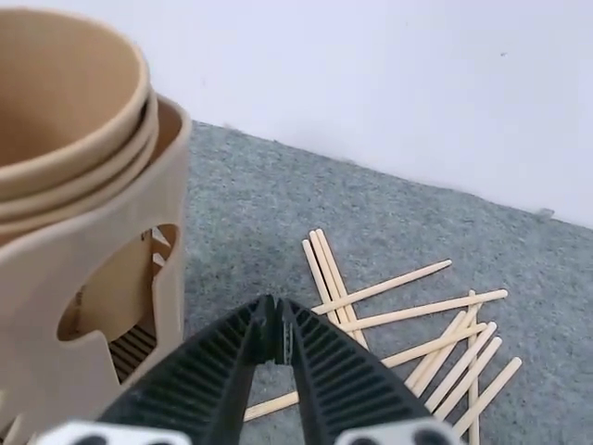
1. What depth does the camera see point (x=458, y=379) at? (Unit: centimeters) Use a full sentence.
Looking through the camera, point (x=458, y=379) is about 27.1 cm away.
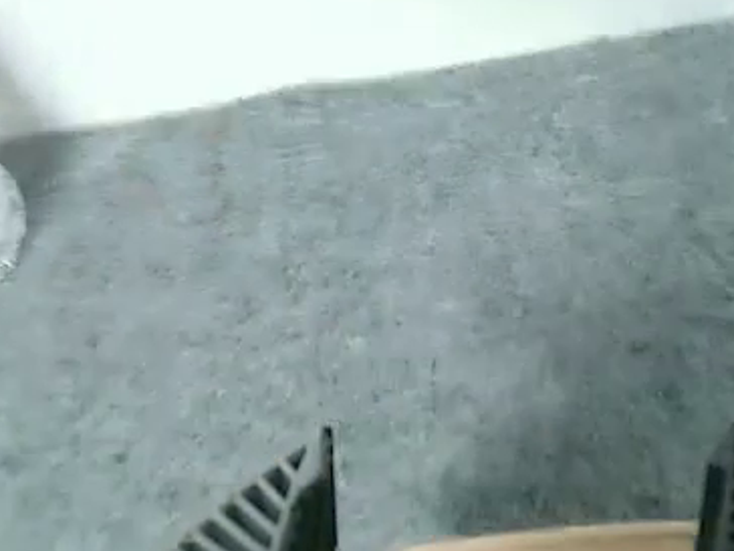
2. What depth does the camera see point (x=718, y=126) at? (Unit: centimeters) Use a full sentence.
Looking through the camera, point (x=718, y=126) is about 26.3 cm away.
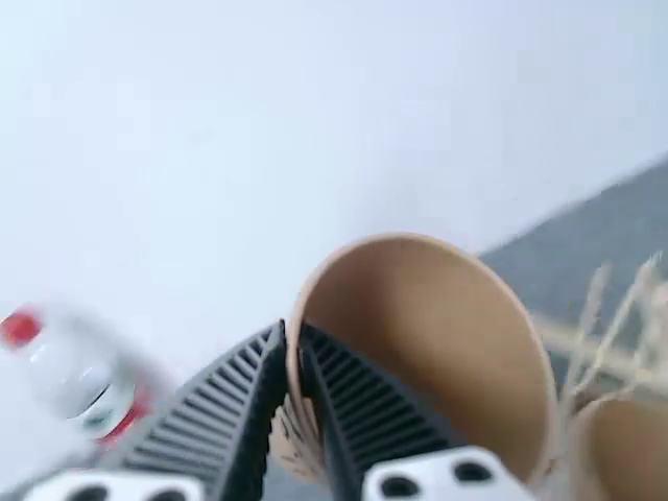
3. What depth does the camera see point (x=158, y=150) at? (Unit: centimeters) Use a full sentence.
Looking through the camera, point (x=158, y=150) is about 43.6 cm away.
